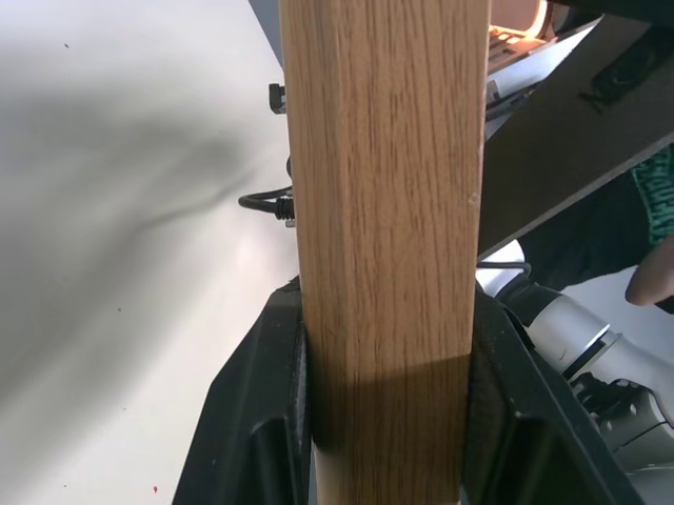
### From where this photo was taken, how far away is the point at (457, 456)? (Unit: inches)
2.9 in.

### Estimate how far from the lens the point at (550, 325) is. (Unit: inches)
11.6 in.

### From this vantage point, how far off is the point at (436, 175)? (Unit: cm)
6.4 cm.

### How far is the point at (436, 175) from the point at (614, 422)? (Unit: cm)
26.2 cm.

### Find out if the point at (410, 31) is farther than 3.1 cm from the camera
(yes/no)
Yes.

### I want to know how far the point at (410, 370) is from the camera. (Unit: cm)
6.9 cm.

